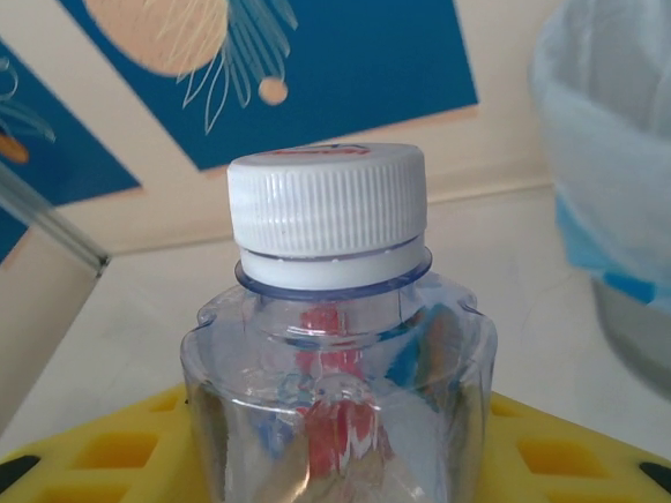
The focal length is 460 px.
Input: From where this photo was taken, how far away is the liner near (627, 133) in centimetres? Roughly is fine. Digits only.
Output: 20
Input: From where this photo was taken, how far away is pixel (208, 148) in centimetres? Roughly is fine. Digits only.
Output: 64
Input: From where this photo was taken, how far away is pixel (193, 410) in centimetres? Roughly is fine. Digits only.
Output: 7
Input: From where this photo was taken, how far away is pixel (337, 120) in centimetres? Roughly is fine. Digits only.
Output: 56
